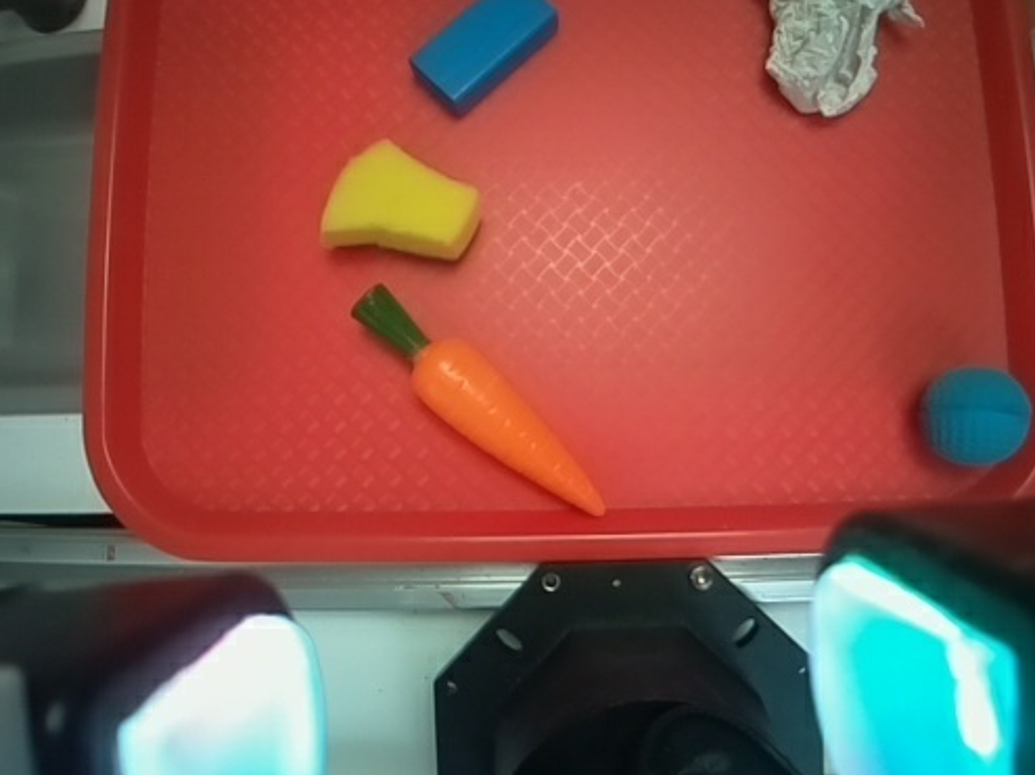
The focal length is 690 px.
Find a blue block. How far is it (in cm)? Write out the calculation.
Position in the image: (486, 40)
Opposite edges: (460, 12), (511, 71)
Size in the image = sqrt((511 - 460)^2 + (71 - 12)^2) = 78 px
Physical size ≈ 3.3 cm
Distance = focal length * physical size / size in the image = 690 * 3.3 / 78 = 29.2 cm
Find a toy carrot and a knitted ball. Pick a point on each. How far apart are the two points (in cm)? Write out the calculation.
Toy carrot: pixel (486, 404), depth ≈ 26.4 cm
Knitted ball: pixel (977, 416), depth ≈ 25.8 cm
Difference across the image ≈ 18.8 cm
Depth difference = 26.4 - 25.8 = 0.6 cm
Total distance = sqrt(difference across the image^2 + depth difference^2) = sqrt(18.8^2 + 0.6^2) = 18.8 cm
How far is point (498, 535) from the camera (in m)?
0.272
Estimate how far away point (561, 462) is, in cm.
27.0
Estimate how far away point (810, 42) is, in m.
0.284
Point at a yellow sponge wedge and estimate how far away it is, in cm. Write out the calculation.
Position in the image: (398, 205)
Opposite edges: (330, 191), (480, 208)
Size in the image = sqrt((480 - 330)^2 + (208 - 191)^2) = 151 px
Physical size ≈ 5.9 cm
Distance = focal length * physical size / size in the image = 690 * 5.9 / 151 = 27.0 cm
